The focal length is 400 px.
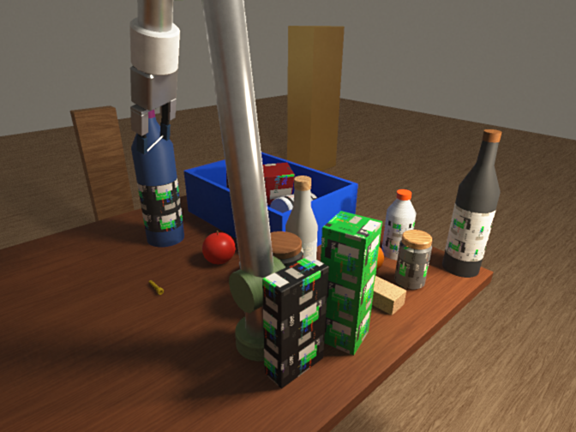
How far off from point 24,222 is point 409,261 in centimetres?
249.1

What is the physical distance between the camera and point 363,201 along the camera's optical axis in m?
2.740

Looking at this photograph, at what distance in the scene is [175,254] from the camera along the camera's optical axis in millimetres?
908

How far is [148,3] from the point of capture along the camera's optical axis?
558 millimetres

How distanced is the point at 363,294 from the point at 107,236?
2.238 ft

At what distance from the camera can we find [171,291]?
2.566 ft

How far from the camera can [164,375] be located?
23.54 inches

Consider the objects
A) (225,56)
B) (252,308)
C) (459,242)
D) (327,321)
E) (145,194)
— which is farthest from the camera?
(145,194)

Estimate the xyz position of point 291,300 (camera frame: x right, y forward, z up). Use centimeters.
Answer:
(0.5, 52.0, -11.1)

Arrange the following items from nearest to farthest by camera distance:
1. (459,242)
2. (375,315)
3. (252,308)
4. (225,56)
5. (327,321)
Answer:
1. (225,56)
2. (252,308)
3. (327,321)
4. (375,315)
5. (459,242)

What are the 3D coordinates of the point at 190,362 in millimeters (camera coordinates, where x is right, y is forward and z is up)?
(-152, 622, -230)

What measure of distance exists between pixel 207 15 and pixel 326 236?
12.68 inches

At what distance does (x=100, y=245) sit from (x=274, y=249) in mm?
505

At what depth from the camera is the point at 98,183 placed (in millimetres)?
1859

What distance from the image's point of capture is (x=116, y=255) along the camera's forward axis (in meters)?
0.903

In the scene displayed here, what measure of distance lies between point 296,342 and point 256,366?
98 millimetres

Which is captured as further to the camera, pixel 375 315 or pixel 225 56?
pixel 375 315

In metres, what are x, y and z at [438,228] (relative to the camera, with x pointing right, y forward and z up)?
(0.914, 2.395, -0.077)

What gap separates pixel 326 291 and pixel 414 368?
3.435ft

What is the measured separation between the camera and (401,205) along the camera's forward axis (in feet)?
2.775

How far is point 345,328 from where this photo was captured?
0.621 m

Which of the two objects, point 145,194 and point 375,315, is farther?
point 145,194

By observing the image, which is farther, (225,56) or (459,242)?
(459,242)
